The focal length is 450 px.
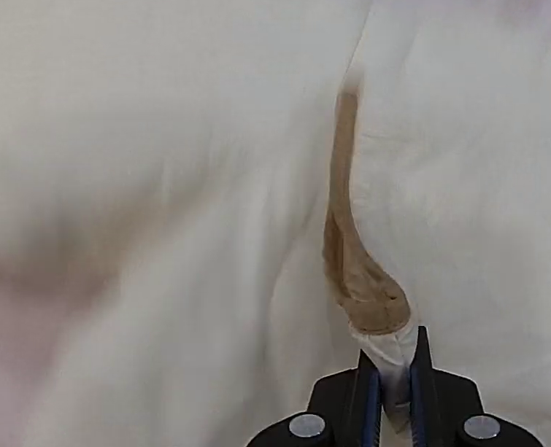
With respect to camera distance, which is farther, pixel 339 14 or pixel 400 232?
pixel 339 14

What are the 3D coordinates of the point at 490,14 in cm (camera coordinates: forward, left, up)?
(27.7, -15.0, 15.7)

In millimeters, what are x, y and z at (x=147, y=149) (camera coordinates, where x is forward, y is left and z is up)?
(190, 57, 31)

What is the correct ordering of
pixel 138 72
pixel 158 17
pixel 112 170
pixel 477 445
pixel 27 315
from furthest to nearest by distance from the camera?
1. pixel 158 17
2. pixel 138 72
3. pixel 112 170
4. pixel 27 315
5. pixel 477 445

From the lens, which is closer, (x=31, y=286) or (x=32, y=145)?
(x=31, y=286)

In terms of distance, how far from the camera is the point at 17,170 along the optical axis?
6.79 inches

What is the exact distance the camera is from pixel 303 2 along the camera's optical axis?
253mm

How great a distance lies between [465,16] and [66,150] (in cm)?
26.2

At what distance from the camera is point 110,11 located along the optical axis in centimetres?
23.4

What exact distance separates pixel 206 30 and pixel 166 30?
23 millimetres

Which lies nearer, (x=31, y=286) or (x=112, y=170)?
(x=31, y=286)

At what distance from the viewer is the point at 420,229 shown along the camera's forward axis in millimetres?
171

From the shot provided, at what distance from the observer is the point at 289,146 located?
0.640 ft

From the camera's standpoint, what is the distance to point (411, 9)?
0.263 metres

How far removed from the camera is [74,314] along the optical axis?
5.94 inches

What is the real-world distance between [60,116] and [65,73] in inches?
1.22

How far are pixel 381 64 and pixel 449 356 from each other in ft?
0.511

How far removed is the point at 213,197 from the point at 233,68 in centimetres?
7.7

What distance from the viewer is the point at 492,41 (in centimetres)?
25.8

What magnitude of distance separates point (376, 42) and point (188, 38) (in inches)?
4.17

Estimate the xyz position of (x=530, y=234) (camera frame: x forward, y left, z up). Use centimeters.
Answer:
(18.0, -11.5, -0.5)

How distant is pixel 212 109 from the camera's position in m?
0.205

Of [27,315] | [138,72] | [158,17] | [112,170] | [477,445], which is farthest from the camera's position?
[158,17]
